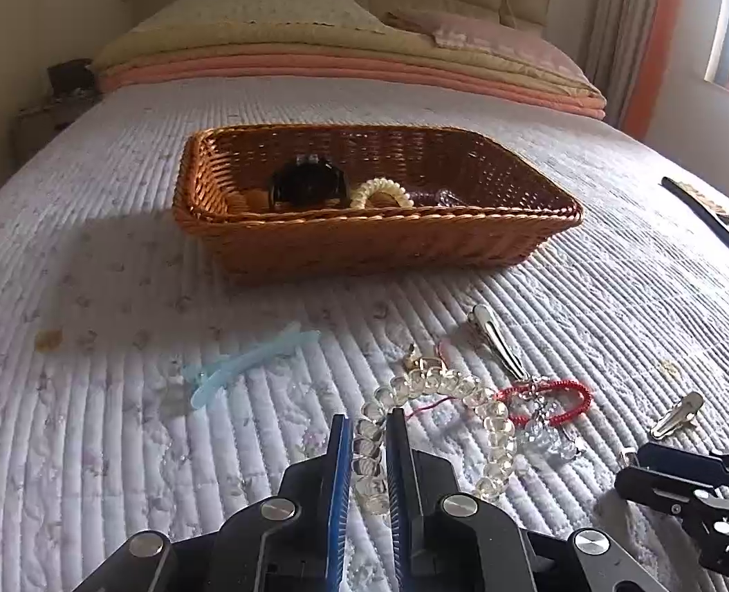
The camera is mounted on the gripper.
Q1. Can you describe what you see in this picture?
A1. A brown woven basket with some accessories in it sits on a bed, with bracelets and hair clips lying in front of it near black gripper jaws.

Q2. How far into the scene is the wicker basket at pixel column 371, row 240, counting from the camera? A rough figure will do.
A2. Approximately 256 millimeters.

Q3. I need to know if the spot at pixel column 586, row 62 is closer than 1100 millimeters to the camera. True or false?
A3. False.

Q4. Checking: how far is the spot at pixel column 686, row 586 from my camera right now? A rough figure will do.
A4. Approximately 125 millimeters.

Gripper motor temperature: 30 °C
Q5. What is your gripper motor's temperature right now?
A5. My gripper motor is at 30 °C.

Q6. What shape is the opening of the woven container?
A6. Roughly rectangular

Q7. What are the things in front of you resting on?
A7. A white quilted bed cover

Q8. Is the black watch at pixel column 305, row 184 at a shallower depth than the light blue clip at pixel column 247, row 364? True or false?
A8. False.

